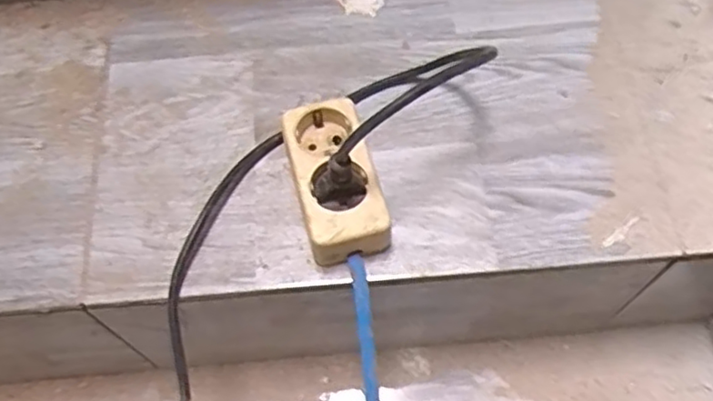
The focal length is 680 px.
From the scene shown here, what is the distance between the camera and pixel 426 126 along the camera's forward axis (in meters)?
0.495

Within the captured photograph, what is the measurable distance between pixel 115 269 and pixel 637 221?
357 millimetres

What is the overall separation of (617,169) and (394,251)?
168mm

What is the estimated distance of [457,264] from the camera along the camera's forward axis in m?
0.456

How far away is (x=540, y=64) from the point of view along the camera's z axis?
0.521 m

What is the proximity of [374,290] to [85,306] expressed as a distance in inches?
7.70

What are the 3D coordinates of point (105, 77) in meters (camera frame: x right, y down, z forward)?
(-0.200, -0.098, 0.529)

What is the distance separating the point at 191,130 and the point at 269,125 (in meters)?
0.058

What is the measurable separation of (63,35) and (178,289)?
0.829ft

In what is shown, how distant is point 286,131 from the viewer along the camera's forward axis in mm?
452

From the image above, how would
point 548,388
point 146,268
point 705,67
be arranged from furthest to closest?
point 548,388
point 705,67
point 146,268

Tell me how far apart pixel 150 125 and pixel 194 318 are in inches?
5.93

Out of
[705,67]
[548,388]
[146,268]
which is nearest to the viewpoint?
[146,268]

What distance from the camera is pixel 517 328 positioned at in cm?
58.0

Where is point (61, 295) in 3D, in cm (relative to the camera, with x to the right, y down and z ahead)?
(-19.9, 6.4, 45.3)

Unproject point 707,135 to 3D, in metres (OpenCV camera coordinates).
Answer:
(0.250, -0.046, 0.488)

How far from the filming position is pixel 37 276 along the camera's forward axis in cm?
46.2

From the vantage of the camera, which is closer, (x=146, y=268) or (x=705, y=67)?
(x=146, y=268)

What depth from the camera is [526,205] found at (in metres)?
0.471

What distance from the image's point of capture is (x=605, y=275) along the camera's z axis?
474 millimetres

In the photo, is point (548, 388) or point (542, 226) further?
point (548, 388)

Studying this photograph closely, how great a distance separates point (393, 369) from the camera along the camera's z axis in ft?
2.001

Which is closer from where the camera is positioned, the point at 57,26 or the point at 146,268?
the point at 146,268
